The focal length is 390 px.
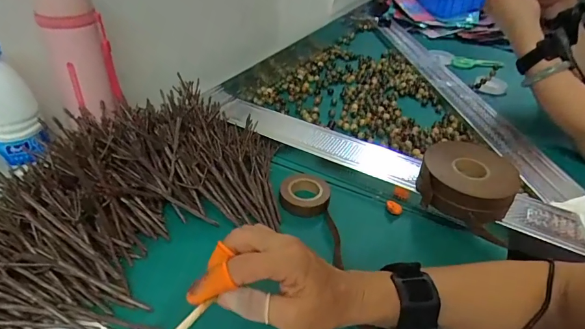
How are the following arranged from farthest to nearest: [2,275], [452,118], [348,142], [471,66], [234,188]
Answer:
1. [471,66]
2. [452,118]
3. [348,142]
4. [234,188]
5. [2,275]

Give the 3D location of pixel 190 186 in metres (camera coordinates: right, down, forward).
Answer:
(-0.120, 0.026, 0.456)

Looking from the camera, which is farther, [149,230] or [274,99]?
[274,99]

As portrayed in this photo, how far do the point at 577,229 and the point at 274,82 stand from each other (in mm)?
525

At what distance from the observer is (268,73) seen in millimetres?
751

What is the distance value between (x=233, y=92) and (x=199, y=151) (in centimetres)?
22.4

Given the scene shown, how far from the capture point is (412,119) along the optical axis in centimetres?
67.3

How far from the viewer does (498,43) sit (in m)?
1.027

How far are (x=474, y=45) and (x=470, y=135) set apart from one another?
499mm

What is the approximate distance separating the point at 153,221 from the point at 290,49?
0.508m

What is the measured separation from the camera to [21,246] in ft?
1.163

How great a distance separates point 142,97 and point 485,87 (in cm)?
75.4

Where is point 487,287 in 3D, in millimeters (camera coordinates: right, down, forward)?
(175, 110, 347)

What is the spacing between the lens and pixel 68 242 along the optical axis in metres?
0.368

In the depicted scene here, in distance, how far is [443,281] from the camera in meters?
0.351

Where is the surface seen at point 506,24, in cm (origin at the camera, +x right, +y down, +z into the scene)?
(38.7, -25.4, 69.9)

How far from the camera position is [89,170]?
1.275 feet

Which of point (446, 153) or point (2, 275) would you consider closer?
point (2, 275)

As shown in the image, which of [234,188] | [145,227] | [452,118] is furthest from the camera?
[452,118]

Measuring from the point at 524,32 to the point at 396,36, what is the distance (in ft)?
1.123

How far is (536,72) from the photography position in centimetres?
60.5

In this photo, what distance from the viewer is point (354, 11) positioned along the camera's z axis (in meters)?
1.103

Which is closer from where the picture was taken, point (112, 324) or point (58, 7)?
point (112, 324)
